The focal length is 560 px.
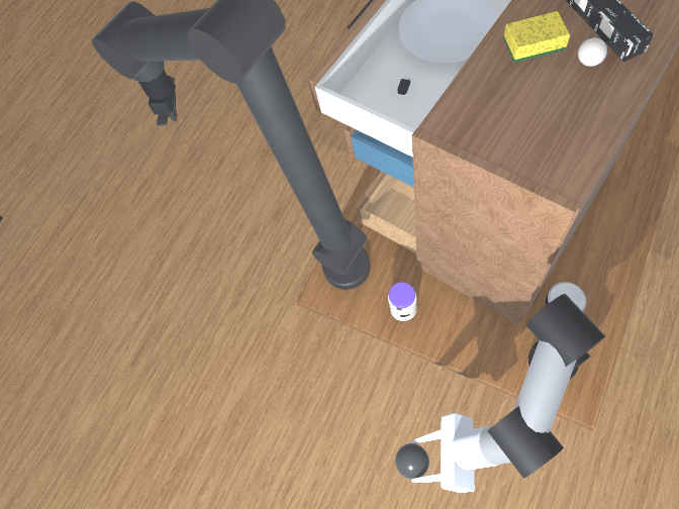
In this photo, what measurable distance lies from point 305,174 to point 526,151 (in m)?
0.377

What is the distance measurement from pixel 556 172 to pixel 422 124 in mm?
221

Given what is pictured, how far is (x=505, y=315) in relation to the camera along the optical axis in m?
1.309

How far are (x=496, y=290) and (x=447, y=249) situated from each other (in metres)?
0.144

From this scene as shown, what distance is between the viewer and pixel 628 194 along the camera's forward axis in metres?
1.398

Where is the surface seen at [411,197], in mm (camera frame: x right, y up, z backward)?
(190, 150, -1462)

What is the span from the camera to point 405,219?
4.717ft

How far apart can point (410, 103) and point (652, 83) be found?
40.3 centimetres

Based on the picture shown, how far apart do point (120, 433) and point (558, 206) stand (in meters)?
1.969

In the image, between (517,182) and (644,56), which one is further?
(644,56)

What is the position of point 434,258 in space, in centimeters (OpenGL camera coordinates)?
(21.9, -0.8, -127.7)

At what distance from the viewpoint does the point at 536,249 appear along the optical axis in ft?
3.170

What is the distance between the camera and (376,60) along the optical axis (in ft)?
3.645

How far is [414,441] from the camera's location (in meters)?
1.099

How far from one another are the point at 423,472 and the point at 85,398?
67.09 inches

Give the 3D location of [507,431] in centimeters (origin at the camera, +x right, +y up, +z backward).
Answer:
(25.9, -27.3, -85.6)

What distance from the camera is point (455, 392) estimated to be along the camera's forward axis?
2.080 meters

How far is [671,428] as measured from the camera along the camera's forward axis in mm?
1926

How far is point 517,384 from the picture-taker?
1250 mm
